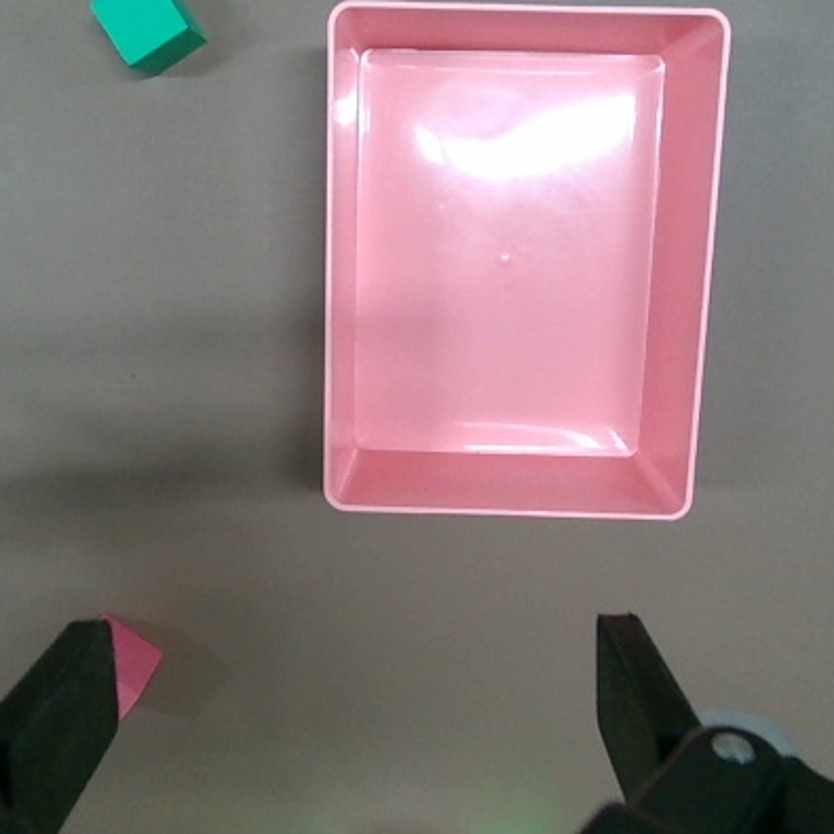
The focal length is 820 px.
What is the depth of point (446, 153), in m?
0.60
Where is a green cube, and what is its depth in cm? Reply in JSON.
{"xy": [140, 11], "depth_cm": 54.0}
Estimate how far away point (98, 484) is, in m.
0.65
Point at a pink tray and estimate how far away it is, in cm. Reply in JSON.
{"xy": [524, 153], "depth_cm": 59.4}
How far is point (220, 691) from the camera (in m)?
0.68
